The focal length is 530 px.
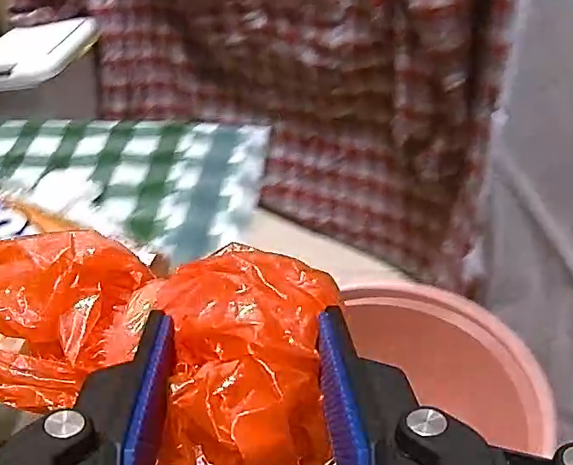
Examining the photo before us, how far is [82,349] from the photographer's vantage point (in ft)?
0.465

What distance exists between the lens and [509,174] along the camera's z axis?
0.472 m

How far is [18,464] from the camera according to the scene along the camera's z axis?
64 millimetres

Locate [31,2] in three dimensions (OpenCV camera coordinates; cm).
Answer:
(-45.8, -41.3, 80.4)

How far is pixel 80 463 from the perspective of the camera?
0.070 metres

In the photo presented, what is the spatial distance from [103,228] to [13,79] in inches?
16.48

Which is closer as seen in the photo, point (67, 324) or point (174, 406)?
point (174, 406)

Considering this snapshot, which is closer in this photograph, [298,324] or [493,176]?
[298,324]

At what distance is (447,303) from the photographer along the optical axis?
427 mm

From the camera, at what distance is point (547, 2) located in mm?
371

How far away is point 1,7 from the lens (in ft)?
2.719

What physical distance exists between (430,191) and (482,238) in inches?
6.58

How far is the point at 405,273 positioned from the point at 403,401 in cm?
76.3

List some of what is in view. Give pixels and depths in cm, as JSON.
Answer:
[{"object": "scrunched red plastic bag", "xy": [236, 409], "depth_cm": 10.6}]

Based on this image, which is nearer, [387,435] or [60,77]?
[387,435]

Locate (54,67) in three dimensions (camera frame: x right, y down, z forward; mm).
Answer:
(-342, -242, 698)

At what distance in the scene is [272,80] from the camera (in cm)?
80.8

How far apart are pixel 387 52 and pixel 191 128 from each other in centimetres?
27.2
